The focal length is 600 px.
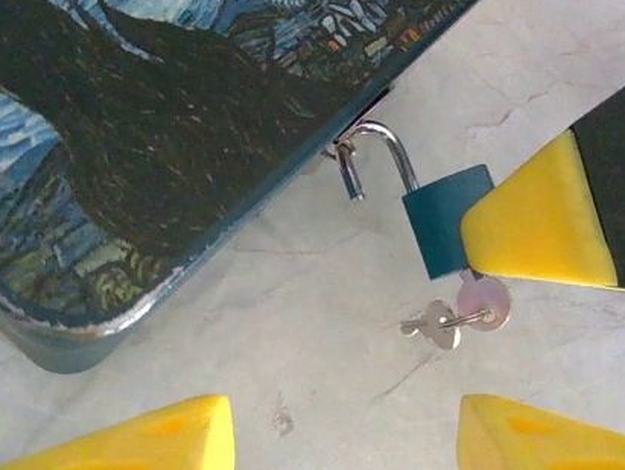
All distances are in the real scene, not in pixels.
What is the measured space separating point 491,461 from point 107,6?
0.105 m

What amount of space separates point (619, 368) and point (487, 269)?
12.8cm

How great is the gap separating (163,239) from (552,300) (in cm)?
17.5

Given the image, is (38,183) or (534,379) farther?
(534,379)

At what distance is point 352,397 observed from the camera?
0.620ft

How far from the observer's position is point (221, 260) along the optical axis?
0.614 feet

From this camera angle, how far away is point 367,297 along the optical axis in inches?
7.95

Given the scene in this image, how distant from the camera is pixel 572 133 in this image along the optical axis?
0.414 feet

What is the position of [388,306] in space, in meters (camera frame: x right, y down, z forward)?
(0.026, 0.024, 0.204)

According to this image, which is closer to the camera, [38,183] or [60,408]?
[38,183]

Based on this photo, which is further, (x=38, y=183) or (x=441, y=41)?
(x=441, y=41)

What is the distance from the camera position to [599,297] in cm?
24.2

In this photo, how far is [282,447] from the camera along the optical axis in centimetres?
17.6

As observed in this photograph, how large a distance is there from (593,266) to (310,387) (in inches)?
3.75

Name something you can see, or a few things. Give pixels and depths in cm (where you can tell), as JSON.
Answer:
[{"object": "padlock", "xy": [444, 222], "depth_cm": 15.5}, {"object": "tin box", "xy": [123, 34], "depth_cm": 11.6}, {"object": "key", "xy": [479, 301]}]

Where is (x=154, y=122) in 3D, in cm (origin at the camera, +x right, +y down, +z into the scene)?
(-3.0, -2.1, 11.4)

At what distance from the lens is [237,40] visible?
125 mm

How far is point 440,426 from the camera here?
19.7 cm
